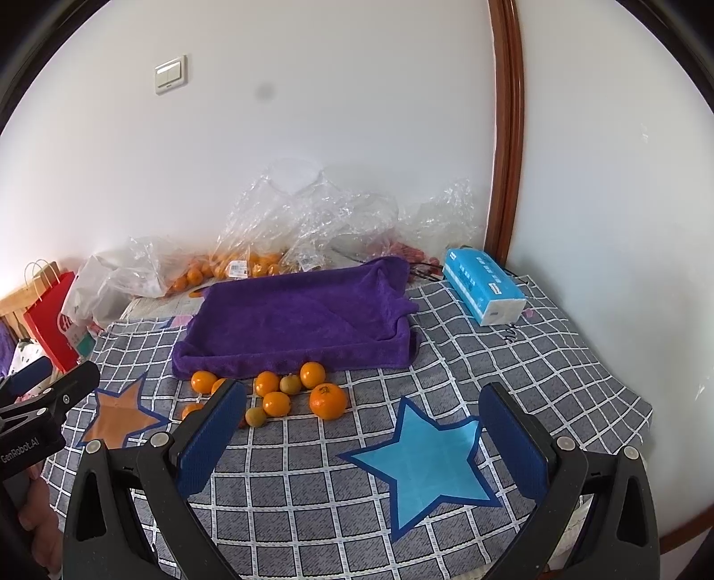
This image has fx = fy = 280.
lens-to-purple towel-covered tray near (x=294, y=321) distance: 44.2 centimeters
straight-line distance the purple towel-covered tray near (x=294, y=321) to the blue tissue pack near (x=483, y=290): 30.8 centimeters
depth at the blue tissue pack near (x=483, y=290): 39.9 centimeters
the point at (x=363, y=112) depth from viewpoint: 49.8 centimeters
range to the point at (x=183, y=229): 57.9 centimeters
